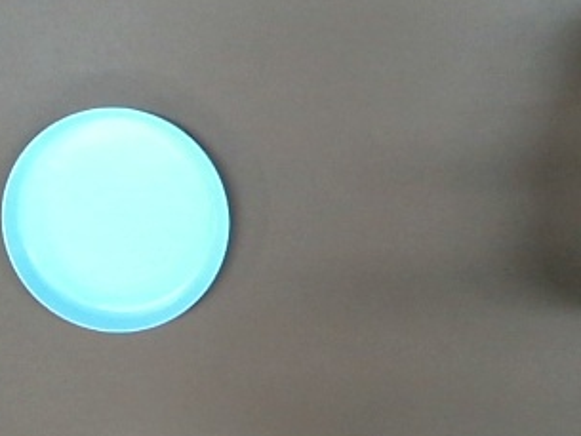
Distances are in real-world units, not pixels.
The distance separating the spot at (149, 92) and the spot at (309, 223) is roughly 17.0 centimeters.
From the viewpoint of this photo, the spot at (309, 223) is 62.1 centimeters away.
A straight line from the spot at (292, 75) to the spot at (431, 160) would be 13.4 centimeters long.
